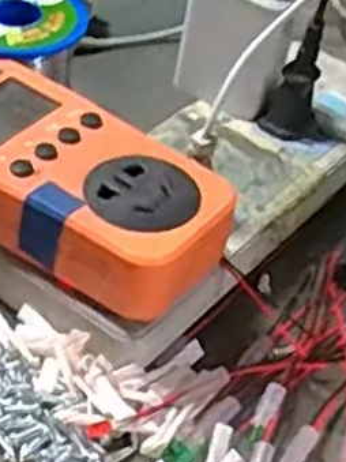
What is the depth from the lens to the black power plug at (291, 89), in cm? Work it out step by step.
Edge pixels: (312, 20), (306, 139)
Physical size parallel to the image plane: about 5.3 cm
Apparent size = sqrt((312 - 306)^2 + (139 - 20)^2) = 119 px
Focal length: about 890 px
Distance from the camera = focal length * physical size / apparent size = 890 * 5.3 / 119 = 39.6 cm
